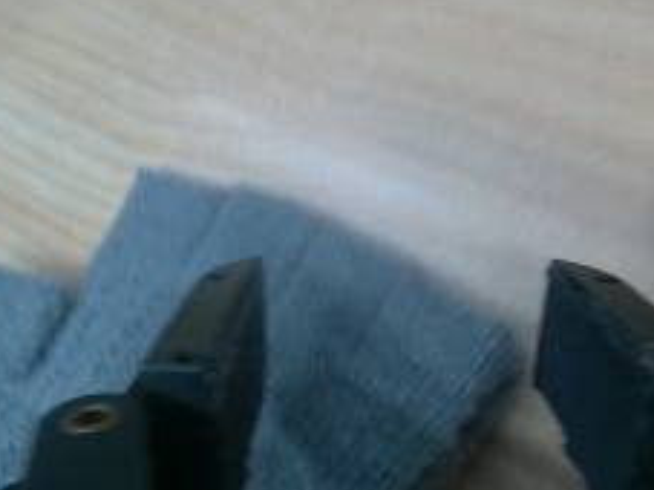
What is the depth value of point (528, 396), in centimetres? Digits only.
12.0
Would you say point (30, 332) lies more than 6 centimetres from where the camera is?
Yes
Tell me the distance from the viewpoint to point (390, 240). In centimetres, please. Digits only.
14.2
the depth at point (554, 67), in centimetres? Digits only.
15.2
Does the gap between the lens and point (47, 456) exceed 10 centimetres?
No
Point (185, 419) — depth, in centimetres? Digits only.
6.9
